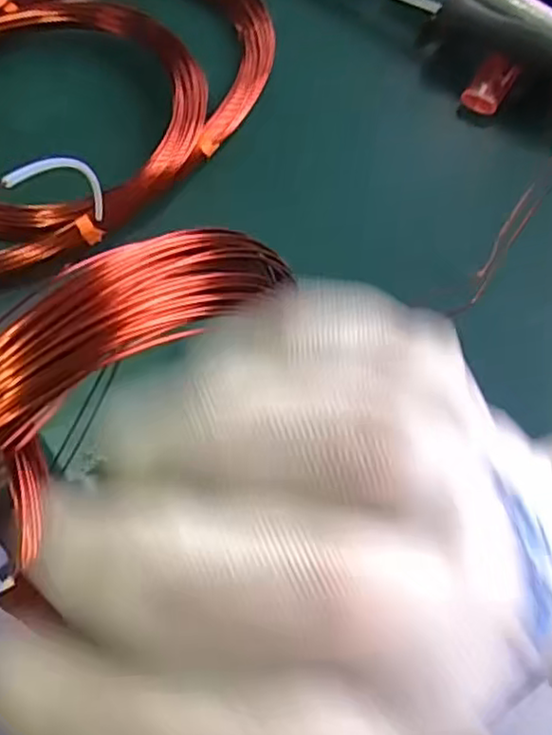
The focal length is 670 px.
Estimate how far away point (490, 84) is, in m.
0.353
